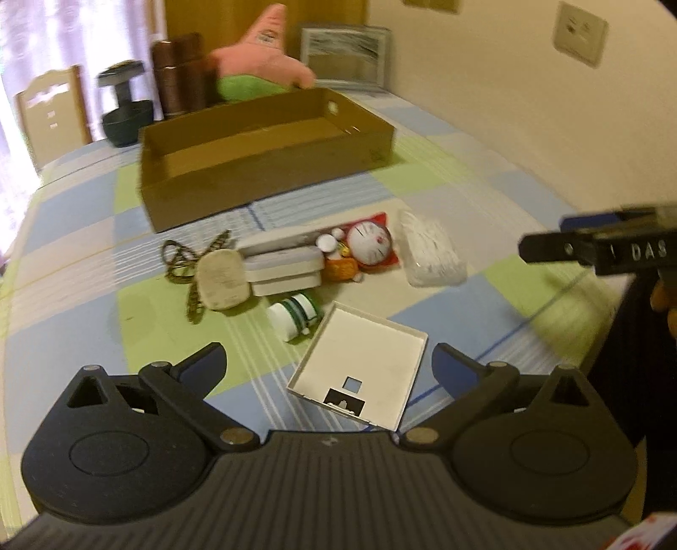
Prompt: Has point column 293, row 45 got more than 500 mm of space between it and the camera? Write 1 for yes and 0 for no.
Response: 1

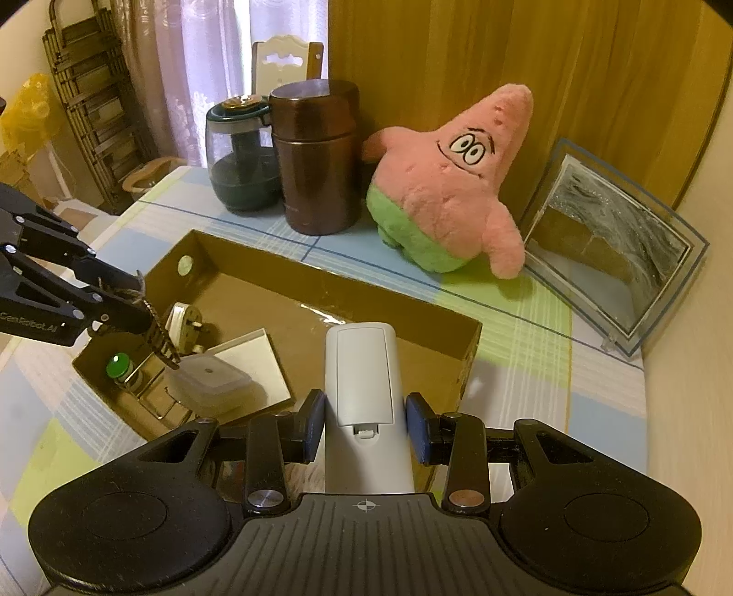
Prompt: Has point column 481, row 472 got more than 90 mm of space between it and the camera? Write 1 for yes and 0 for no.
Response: 0

